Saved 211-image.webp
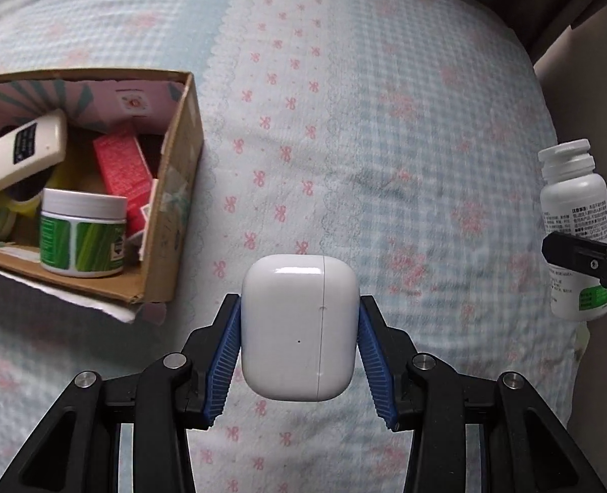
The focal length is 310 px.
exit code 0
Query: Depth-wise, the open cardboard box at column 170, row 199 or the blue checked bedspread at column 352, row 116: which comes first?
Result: The open cardboard box
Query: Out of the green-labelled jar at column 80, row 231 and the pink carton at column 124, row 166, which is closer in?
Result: The green-labelled jar
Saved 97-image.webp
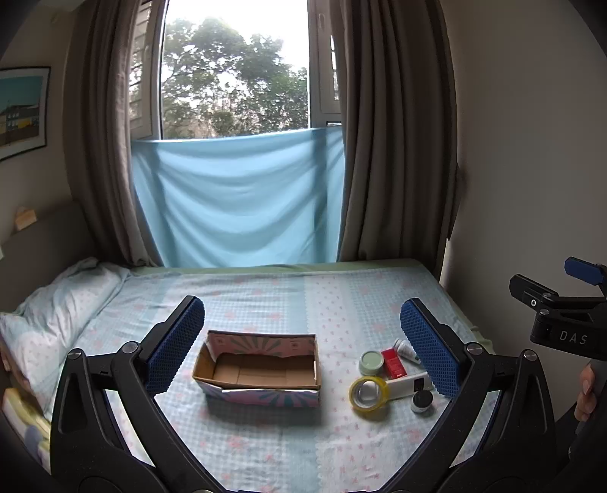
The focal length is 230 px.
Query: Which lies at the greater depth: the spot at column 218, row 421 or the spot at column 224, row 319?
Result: The spot at column 224, row 319
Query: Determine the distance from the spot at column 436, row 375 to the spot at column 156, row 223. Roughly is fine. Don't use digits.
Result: Nine hundred ninety-two millimetres
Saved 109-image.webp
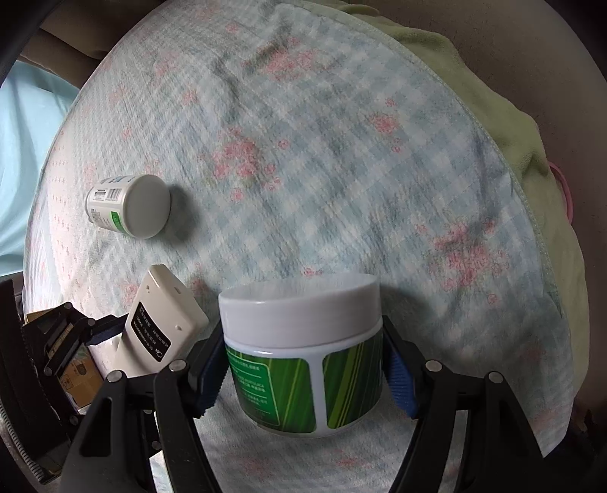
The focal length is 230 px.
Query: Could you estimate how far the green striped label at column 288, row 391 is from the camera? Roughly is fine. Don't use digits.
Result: Seventy-five millimetres
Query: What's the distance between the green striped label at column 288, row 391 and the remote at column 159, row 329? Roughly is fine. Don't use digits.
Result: One hundred ten millimetres
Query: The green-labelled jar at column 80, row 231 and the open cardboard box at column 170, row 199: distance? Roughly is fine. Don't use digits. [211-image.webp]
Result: Seventy-one millimetres
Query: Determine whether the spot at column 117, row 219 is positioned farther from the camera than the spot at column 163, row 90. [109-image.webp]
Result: No
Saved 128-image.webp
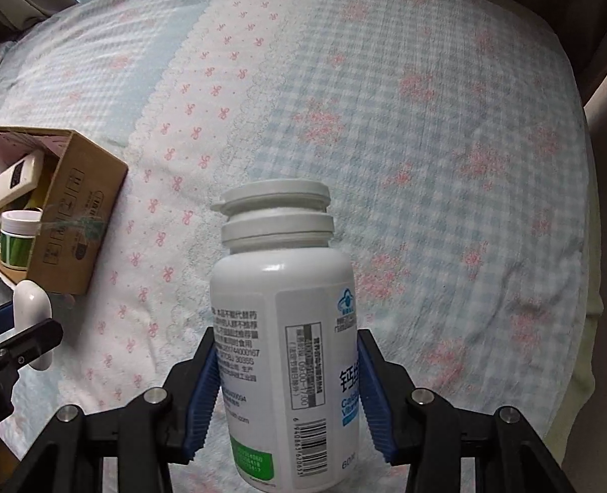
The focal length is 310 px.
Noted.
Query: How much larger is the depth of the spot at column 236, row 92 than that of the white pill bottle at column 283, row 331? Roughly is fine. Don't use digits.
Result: Two hundred thirty-five millimetres
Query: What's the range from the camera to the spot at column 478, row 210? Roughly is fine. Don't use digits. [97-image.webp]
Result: Six hundred fifty-seven millimetres
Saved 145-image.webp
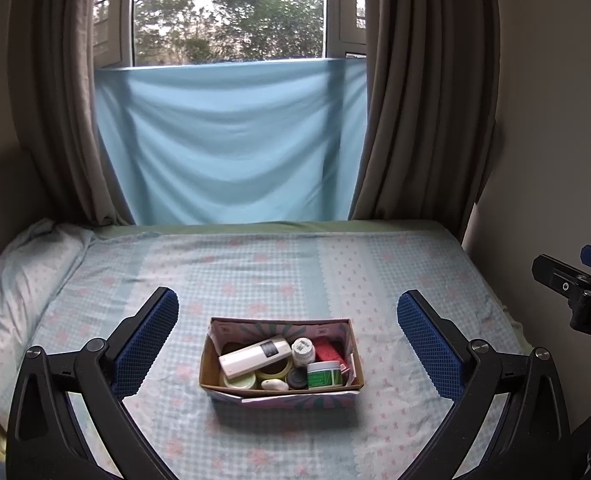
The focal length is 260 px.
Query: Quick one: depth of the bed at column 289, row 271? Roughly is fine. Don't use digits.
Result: Eight hundred fifty-one millimetres
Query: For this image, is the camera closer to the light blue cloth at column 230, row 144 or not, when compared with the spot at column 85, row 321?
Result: No
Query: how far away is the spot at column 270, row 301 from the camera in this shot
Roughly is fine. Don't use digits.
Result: Seven hundred fifty millimetres
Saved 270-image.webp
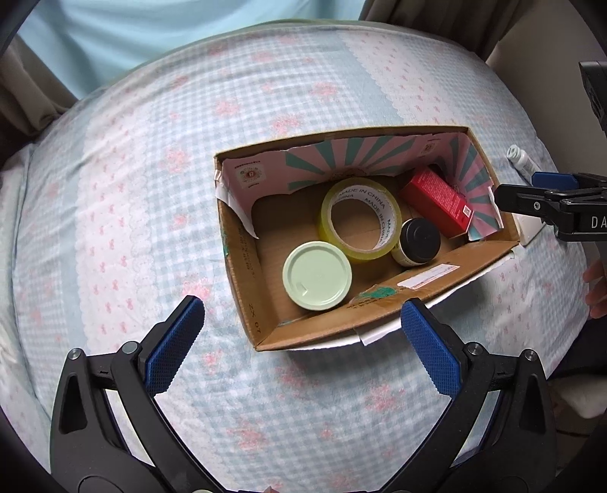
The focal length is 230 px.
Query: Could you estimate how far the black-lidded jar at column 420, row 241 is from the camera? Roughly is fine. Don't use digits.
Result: Two hundred forty-seven millimetres
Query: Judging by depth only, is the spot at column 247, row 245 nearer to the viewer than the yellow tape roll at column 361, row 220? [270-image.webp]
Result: Yes
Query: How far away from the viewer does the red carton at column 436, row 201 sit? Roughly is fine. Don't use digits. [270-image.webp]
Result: Two hundred sixty-four millimetres
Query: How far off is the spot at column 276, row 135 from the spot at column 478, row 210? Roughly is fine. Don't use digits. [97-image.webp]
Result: Seven hundred sixty-five millimetres
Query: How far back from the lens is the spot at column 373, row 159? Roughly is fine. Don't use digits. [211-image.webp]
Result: Three hundred sixteen millimetres
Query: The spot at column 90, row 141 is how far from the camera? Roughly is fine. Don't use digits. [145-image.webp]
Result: Eight hundred sixteen millimetres
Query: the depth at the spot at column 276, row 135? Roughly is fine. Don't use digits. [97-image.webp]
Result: Seven hundred thirty-nine millimetres
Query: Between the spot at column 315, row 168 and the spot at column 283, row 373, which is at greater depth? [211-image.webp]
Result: The spot at column 315, row 168
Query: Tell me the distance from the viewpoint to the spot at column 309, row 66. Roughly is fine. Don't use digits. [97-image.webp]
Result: Six hundred sixty-one millimetres
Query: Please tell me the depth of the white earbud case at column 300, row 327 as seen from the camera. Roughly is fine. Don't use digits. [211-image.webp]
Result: One hundred five millimetres
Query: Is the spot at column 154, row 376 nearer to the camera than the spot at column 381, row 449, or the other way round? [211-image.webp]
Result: The spot at column 154, row 376
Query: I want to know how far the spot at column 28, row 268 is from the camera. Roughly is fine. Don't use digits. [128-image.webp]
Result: Two hundred seven millimetres
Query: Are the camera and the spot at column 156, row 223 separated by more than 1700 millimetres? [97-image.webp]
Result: No
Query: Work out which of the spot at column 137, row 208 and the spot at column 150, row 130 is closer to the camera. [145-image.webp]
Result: The spot at column 150, row 130
